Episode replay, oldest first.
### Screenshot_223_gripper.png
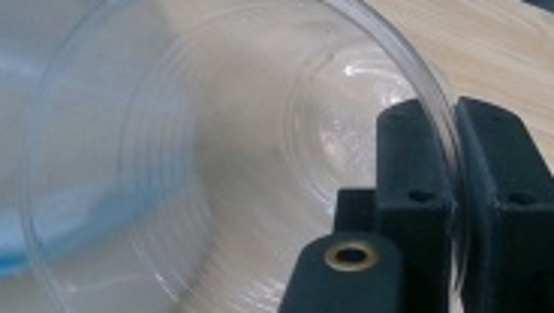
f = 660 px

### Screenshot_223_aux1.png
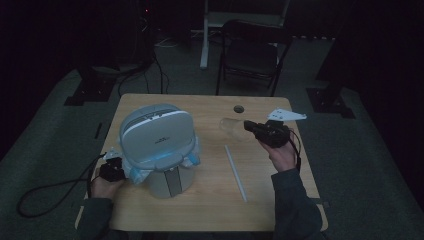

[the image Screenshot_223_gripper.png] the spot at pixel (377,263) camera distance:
0.071 meters
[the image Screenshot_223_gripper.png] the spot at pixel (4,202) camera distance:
0.232 meters
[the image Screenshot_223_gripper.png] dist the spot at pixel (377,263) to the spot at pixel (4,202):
0.189 meters
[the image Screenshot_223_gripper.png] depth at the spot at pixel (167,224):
0.179 meters
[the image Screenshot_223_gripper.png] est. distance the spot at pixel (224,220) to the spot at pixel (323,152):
0.033 meters
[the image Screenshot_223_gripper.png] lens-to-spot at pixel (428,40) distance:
0.501 meters
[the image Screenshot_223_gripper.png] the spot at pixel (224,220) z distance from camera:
0.178 meters
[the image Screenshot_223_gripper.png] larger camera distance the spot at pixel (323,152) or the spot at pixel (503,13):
the spot at pixel (503,13)
